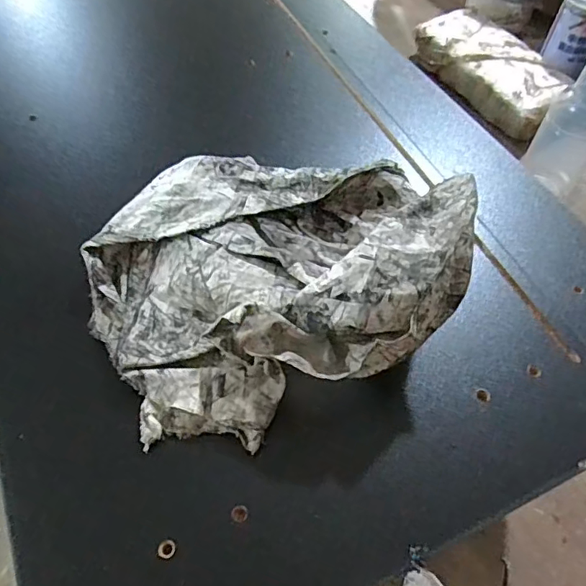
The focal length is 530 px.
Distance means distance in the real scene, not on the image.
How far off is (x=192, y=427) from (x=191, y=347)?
3.7cm

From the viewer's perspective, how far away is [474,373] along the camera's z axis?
0.861 ft

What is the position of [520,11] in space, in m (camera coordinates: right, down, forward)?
(0.351, -0.435, 0.814)

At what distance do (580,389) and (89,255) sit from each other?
255mm

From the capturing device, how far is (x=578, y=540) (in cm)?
43.9

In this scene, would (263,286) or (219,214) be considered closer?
(263,286)

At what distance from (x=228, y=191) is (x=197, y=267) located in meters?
0.054

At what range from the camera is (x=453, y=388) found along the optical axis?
258 mm

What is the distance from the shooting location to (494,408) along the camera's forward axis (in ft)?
0.834

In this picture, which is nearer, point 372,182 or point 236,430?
point 236,430

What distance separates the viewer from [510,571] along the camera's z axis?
0.420 metres

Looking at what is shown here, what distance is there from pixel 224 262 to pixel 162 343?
5.0 cm

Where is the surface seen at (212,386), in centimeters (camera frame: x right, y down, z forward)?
(-3.8, 4.3, 24.4)

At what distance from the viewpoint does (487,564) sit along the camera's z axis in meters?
0.421

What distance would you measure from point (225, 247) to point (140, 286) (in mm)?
49

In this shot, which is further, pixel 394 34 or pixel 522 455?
pixel 394 34

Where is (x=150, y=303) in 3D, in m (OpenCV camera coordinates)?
(-0.072, 0.005, 0.268)

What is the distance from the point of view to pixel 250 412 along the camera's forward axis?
24.0 centimetres

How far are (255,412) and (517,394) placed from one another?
129 mm

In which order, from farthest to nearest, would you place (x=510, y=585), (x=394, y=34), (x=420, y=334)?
(x=394, y=34), (x=510, y=585), (x=420, y=334)

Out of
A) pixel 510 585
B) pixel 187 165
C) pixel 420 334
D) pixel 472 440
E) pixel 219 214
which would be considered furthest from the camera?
pixel 510 585

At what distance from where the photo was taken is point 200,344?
253 mm

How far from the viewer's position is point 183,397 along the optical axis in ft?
0.792
